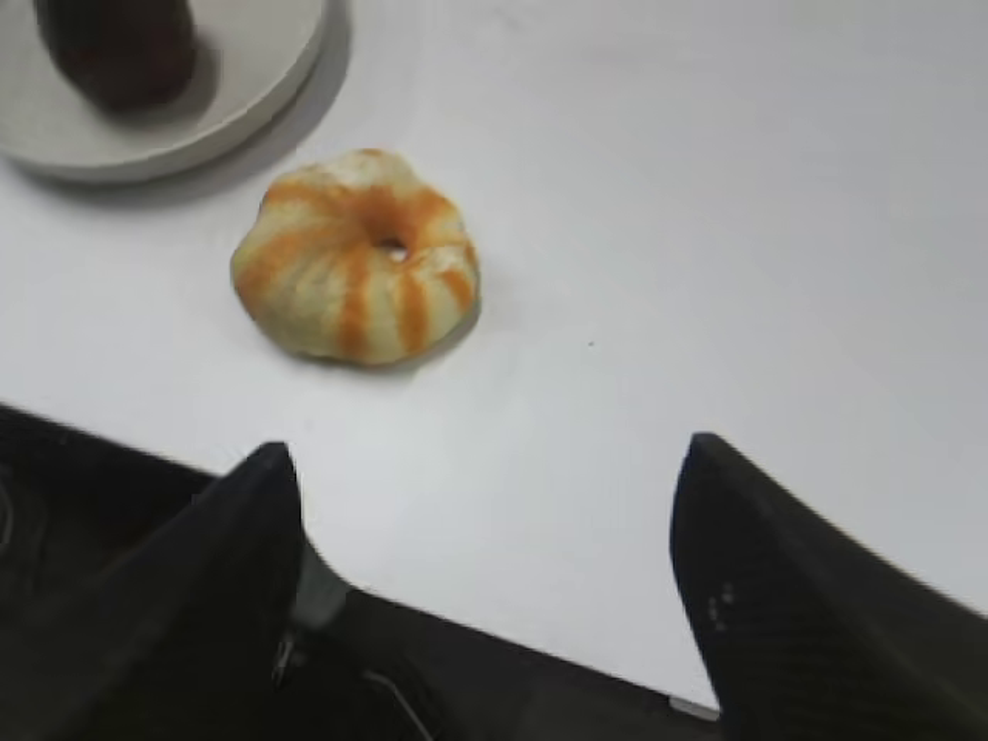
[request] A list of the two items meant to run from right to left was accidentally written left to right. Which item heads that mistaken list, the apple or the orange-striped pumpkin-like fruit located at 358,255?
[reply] the apple
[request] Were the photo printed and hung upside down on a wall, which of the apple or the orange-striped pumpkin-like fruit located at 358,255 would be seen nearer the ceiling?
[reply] the orange-striped pumpkin-like fruit
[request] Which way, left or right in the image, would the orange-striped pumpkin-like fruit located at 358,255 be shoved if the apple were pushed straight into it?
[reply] right
